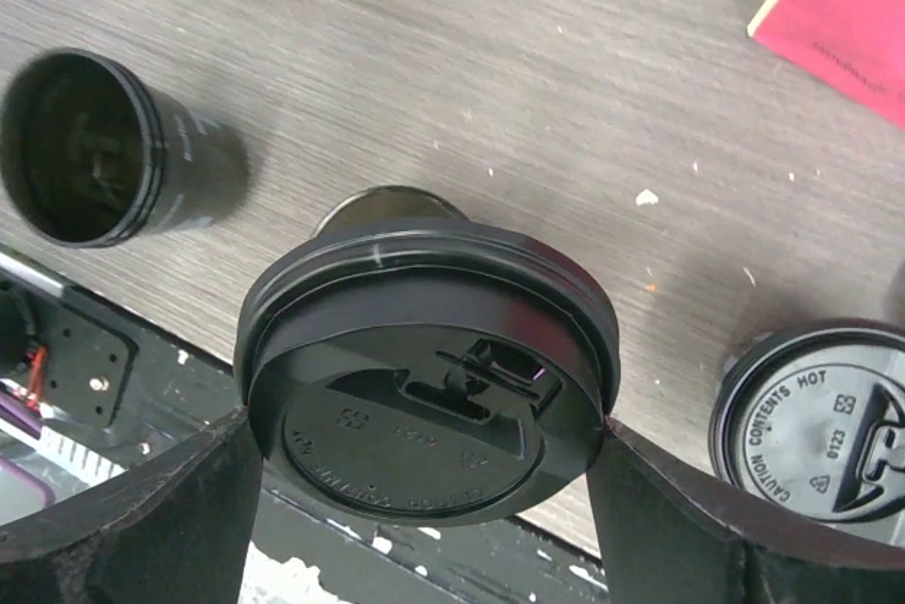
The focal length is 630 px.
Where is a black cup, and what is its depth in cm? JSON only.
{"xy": [120, 166], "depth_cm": 34.4}
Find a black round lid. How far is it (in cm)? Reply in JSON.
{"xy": [847, 419], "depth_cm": 22.3}
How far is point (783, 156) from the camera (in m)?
0.303
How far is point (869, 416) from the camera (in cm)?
22.1
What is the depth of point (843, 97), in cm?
29.2
